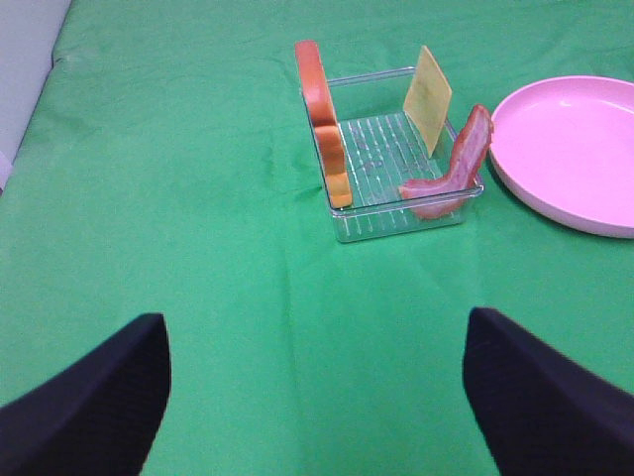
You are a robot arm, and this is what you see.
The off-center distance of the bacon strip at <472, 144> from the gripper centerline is 14.1 cm right.
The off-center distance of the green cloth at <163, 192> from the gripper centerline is 15.1 cm left.
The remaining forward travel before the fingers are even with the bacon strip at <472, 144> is 31.7 cm.
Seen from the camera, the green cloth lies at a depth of 50.6 cm.
